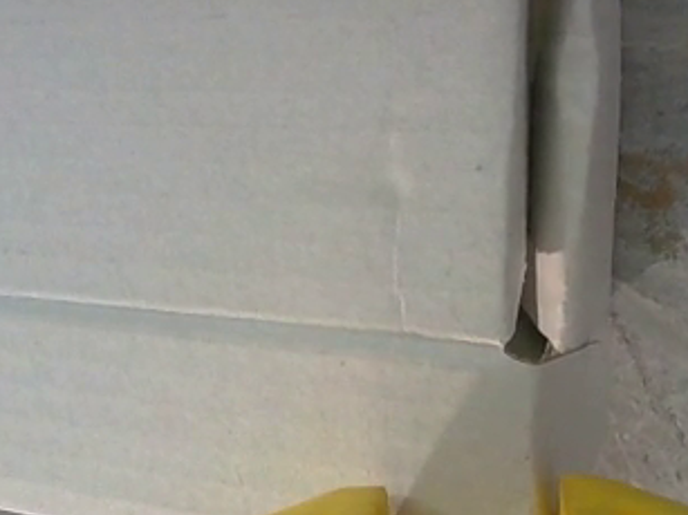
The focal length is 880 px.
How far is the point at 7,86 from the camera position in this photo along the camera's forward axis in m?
0.131

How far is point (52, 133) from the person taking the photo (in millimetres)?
127

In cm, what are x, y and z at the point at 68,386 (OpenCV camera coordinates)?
(-3.7, 1.7, 12.5)

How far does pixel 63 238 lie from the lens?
4.95 inches

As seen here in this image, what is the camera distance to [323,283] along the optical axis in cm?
10.6

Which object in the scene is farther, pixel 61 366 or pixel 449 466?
pixel 61 366

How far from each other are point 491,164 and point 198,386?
0.155 feet

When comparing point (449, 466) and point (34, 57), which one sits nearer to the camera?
point (449, 466)

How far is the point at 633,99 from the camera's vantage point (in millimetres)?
118

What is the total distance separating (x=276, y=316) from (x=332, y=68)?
0.031 m

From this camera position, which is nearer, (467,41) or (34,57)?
(467,41)

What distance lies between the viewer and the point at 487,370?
97 mm

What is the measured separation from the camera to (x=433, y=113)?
0.325ft

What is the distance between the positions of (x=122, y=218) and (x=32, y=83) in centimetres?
2.5

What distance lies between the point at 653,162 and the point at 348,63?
46 millimetres

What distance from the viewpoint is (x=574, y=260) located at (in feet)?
0.333

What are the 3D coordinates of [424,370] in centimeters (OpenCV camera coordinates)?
(0.9, 1.3, 10.1)

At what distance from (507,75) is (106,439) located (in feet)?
0.234

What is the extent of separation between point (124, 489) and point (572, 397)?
6.0 centimetres

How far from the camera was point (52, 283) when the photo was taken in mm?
127

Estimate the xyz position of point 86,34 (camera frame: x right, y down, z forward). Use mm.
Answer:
(-35, -31, 124)
